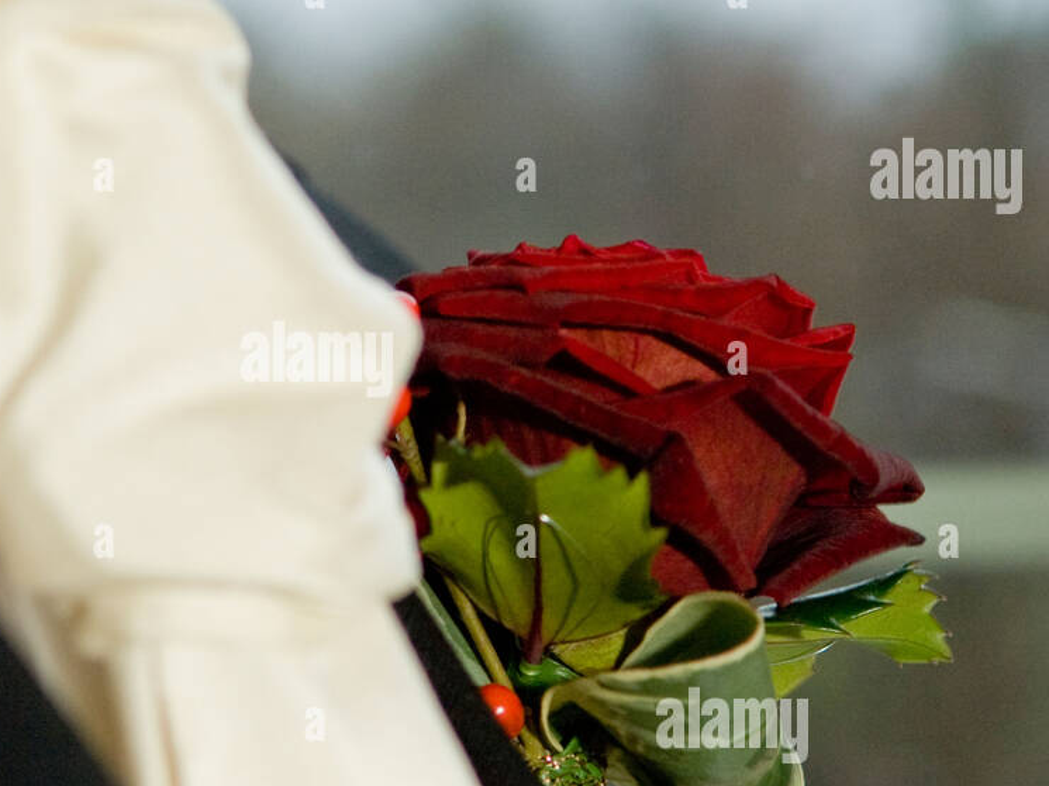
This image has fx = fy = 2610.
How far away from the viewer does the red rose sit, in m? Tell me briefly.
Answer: I'd estimate 0.245 m.
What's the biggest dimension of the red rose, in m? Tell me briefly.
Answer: 0.055 m end to end.
